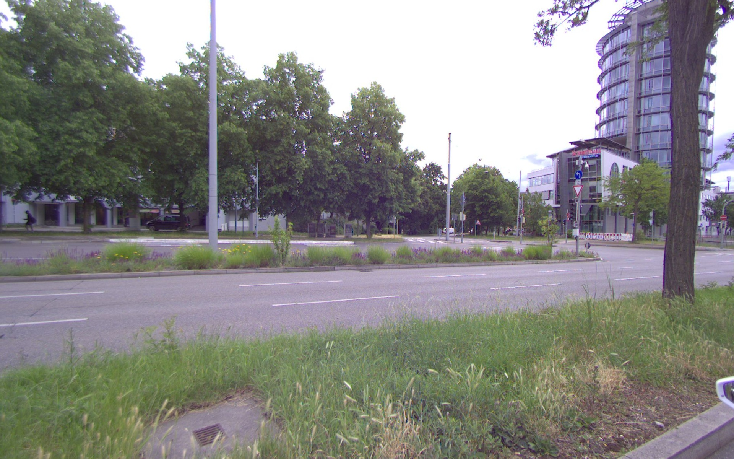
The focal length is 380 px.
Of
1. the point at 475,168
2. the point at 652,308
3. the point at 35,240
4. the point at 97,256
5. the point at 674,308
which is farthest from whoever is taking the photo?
the point at 475,168

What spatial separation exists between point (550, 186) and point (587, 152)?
8777 millimetres

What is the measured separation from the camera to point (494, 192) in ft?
207

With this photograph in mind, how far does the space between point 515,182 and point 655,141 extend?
3342cm

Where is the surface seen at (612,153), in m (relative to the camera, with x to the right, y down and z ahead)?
(42.99, -13.34, 66.68)

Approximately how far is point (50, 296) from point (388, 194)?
99.0 ft

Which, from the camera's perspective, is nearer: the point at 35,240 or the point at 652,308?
the point at 652,308

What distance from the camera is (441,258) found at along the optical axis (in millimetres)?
17966

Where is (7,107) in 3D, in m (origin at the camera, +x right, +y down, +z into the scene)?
(-19.52, -6.44, 20.27)

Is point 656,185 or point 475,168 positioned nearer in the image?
point 656,185

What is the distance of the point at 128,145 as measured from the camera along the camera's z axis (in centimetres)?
2714

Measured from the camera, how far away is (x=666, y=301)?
6.07 m

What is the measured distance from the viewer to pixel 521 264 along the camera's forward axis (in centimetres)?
1765

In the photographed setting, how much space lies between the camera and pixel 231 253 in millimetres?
13241

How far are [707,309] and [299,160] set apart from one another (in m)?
27.5

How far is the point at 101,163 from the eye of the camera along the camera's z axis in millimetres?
24653

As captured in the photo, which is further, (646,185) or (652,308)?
(646,185)

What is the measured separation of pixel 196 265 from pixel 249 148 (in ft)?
68.3

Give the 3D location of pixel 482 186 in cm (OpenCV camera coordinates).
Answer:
(1944, -761, 6514)

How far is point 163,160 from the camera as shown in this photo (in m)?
28.8

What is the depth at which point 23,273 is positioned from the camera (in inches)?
409

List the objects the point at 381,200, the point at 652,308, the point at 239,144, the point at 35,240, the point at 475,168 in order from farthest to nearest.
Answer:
1. the point at 475,168
2. the point at 381,200
3. the point at 239,144
4. the point at 35,240
5. the point at 652,308

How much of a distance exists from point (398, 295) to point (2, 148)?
21.5 metres
